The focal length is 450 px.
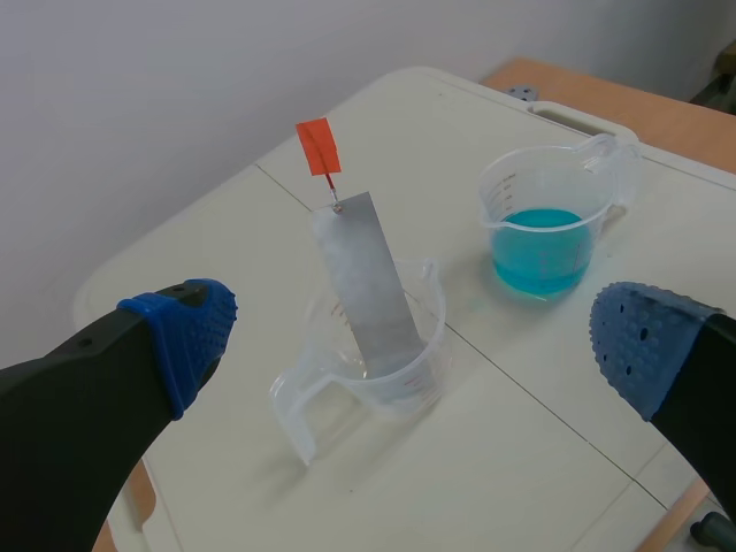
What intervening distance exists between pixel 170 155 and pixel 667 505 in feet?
2.321

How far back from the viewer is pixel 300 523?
1.003 ft

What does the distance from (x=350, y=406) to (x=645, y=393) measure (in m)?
0.281

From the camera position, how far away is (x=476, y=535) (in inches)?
10.83

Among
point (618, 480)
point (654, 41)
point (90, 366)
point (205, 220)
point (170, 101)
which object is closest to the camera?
point (90, 366)

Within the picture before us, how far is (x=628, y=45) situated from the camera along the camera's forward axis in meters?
1.263

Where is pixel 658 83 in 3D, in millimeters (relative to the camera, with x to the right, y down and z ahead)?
(963, -680, 1504)

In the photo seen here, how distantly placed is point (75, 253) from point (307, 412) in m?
0.517

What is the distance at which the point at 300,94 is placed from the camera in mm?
749

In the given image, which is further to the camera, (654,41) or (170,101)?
(654,41)

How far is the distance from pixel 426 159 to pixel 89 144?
453mm

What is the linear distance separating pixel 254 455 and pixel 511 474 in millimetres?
188

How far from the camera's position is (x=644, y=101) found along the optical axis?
80.9 cm

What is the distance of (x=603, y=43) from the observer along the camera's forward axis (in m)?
1.172

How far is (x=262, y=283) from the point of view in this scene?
0.459 metres

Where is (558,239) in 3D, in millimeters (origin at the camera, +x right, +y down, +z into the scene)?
(131, -32, 316)

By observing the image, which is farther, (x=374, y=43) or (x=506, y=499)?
(x=374, y=43)

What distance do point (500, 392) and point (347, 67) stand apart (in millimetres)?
650

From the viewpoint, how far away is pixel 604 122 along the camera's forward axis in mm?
494

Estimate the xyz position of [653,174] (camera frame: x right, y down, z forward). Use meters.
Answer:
(0.260, -0.103, 0.413)

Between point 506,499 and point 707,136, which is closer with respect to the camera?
point 506,499

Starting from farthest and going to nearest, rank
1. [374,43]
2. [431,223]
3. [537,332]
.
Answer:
[374,43] → [431,223] → [537,332]

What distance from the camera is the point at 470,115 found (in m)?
0.541
